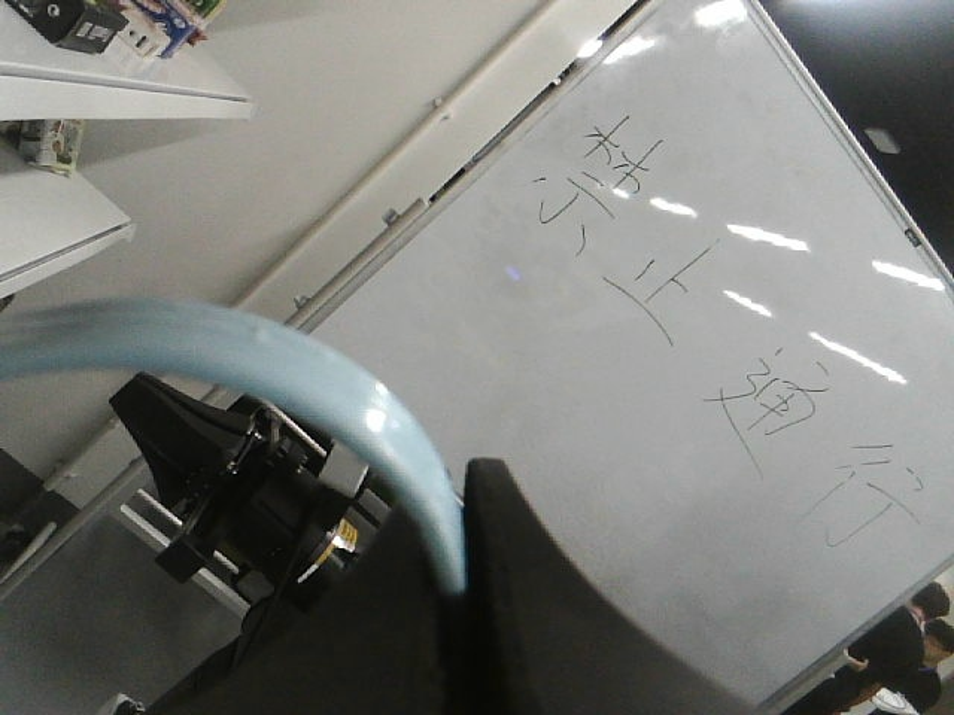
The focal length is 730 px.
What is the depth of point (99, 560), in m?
1.676
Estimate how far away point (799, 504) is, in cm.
124.4
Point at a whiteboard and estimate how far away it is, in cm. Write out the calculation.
Pixel: (671, 298)
Edge pixels: (511, 149), (926, 579)
Size in the image = √((926 - 511)² + (579 - 149)²) = 598 px
Real size ≈ 101.5 cm
Depth = focal length · real size / size in the image = 730 · 101.5 / 598 = 123.9 cm
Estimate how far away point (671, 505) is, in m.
1.246
